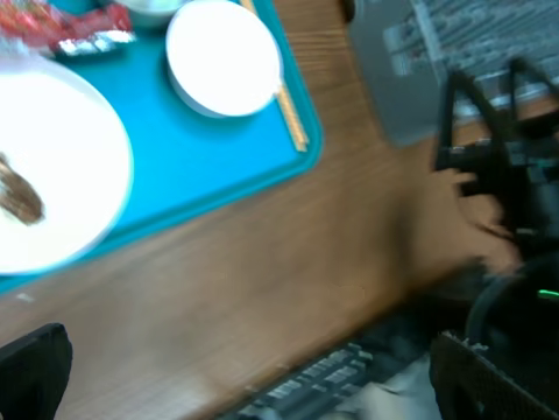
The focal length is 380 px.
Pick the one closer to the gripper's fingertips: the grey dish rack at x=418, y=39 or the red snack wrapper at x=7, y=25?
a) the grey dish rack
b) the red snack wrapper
b)

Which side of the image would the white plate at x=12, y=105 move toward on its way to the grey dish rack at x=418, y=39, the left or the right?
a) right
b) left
a)

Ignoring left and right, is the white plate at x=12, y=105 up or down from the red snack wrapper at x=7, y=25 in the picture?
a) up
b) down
b)

